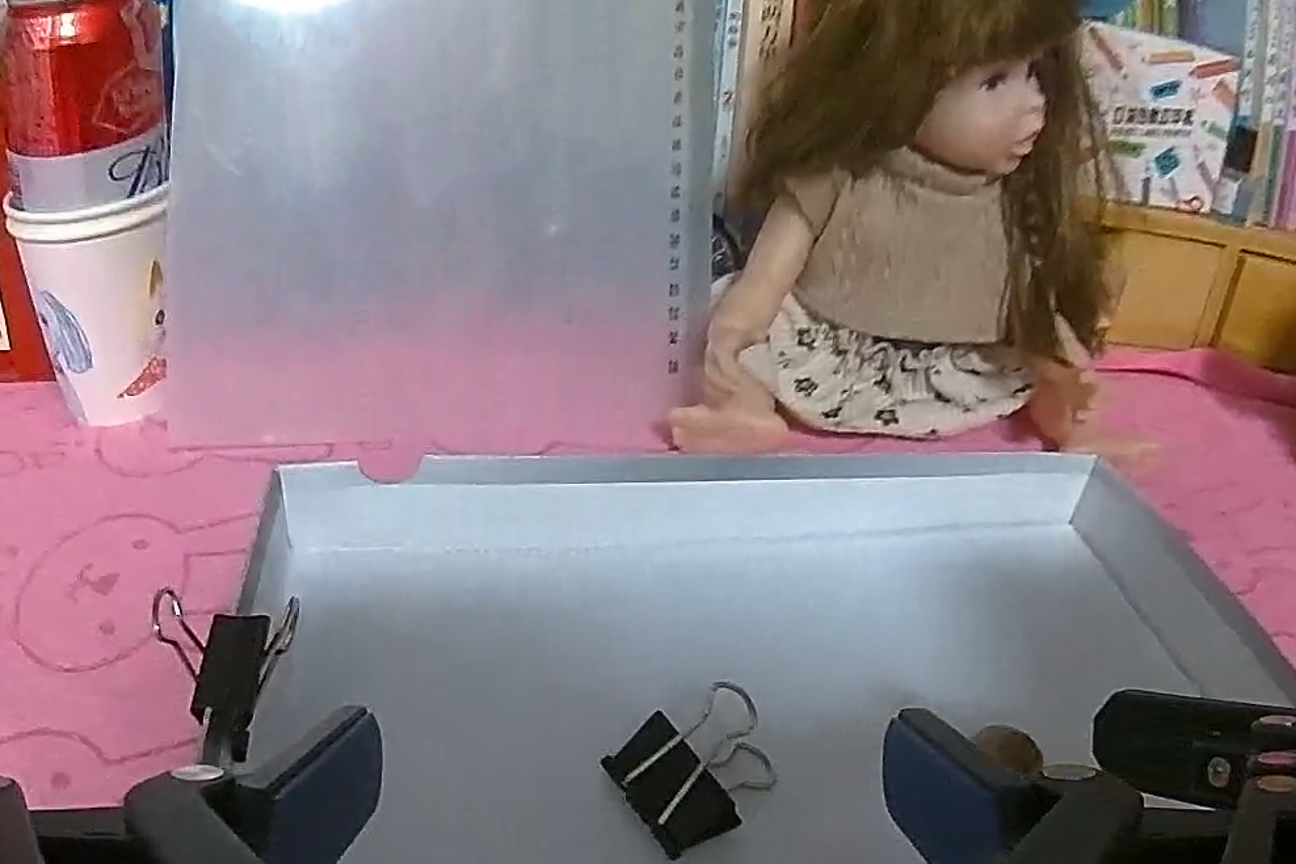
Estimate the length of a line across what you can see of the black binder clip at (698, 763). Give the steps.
True size ~ 3.4 cm
Edges: (660, 710), (741, 821)
Size in pixels = sqrt((741 - 660)**2 + (821 - 710)**2) = 137 px
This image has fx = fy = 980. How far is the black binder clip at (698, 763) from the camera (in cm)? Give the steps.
Distance from the camera = focal length * true size / size in pixels = 980 * 3.4 / 137 = 24.3 cm
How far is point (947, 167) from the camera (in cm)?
37.0
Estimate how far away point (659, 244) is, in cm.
39.3
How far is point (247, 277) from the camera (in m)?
0.35
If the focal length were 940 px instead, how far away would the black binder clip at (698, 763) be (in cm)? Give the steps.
Distance from the camera = focal length * true size / size in pixels = 940 * 3.4 / 137 = 23.3 cm
